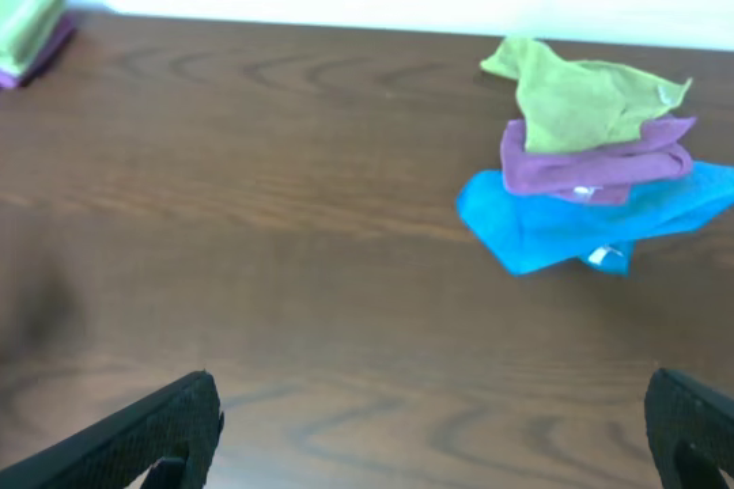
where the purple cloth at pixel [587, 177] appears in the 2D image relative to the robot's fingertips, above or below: above
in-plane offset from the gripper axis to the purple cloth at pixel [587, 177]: 178 millimeters right, 66 millimeters down
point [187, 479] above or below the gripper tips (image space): below
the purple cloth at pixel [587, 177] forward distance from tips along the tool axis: 407 millimeters
